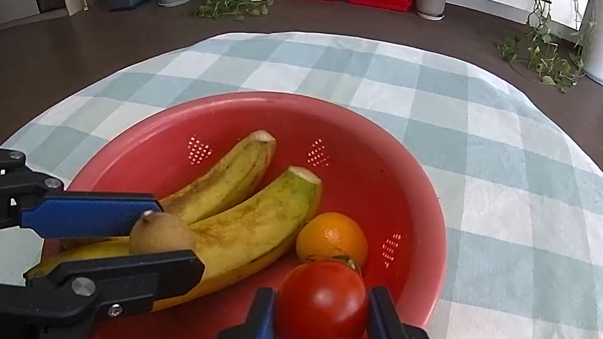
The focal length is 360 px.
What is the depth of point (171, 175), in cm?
21.7
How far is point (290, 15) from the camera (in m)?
1.648
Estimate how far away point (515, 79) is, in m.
1.321
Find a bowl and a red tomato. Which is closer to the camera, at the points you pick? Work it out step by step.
Bowl: pixel (372, 181), depth ~ 19.5 cm
Red tomato: pixel (320, 316), depth ~ 10.3 cm
Depths: 10.3 < 19.5
Closer to the camera: red tomato
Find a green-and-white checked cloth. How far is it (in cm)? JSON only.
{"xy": [559, 285], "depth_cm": 19.3}
